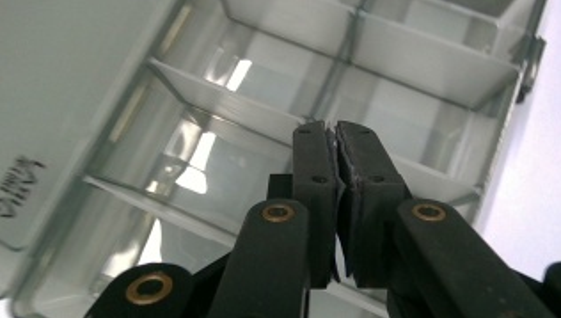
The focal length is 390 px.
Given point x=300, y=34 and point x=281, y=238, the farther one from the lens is point x=300, y=34.
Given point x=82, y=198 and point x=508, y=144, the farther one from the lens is point x=508, y=144.
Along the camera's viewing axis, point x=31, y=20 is 20.1 centimetres out.
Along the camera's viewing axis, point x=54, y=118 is 18.8 centimetres out.
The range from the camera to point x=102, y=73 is 19.1 centimetres.
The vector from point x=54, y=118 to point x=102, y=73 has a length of 3.0 centimetres.
